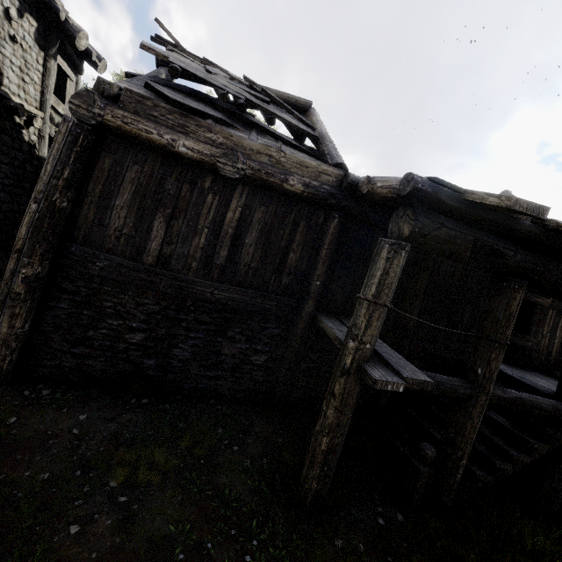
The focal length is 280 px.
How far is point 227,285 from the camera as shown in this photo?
5574 millimetres

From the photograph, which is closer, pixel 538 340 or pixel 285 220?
pixel 285 220

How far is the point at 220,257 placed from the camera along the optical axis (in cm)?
542

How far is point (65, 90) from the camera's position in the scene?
9648 millimetres

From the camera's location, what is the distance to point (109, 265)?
5059mm

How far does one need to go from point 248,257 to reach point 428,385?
377cm

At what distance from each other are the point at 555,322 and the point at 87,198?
11.8 m

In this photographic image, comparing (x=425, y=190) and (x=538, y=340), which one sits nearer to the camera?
(x=425, y=190)

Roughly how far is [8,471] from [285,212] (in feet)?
18.5

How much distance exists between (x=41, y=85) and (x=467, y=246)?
1174cm

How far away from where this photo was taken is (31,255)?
15.0ft

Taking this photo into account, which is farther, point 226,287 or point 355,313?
point 226,287

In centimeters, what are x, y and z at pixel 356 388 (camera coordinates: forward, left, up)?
(399, -108, -153)

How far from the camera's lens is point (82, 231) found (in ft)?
16.3

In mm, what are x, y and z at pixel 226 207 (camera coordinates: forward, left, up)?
(5461, 1067, 1425)

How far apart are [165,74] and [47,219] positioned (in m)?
6.12

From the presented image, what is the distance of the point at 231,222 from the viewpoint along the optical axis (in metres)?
5.45

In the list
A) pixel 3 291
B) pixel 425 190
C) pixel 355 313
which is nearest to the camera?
pixel 425 190

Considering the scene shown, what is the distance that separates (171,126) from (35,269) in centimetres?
334

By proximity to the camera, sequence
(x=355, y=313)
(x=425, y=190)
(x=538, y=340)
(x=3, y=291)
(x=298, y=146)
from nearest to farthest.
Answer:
(x=425, y=190), (x=355, y=313), (x=3, y=291), (x=298, y=146), (x=538, y=340)

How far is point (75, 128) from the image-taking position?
4543mm

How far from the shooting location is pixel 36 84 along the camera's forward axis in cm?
799

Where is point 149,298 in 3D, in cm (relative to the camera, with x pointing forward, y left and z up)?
(530, 247, -32)
